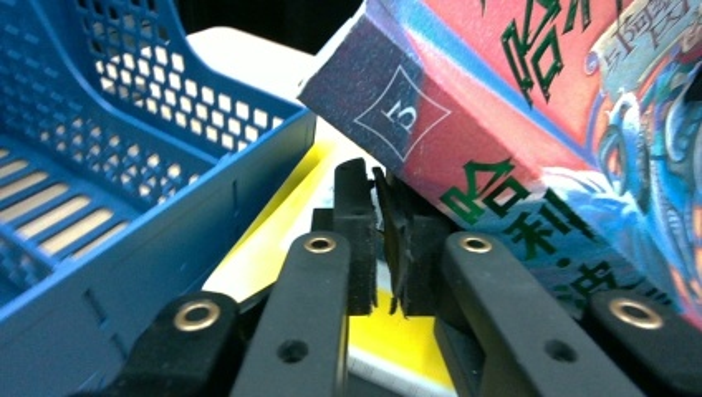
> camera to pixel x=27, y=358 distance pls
~125 millimetres.
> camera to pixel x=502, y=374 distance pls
~54 millimetres.
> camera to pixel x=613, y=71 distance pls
~115 millimetres.
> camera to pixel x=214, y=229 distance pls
~194 millimetres.
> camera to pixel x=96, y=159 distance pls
~253 millimetres.
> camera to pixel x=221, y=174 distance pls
~179 millimetres.
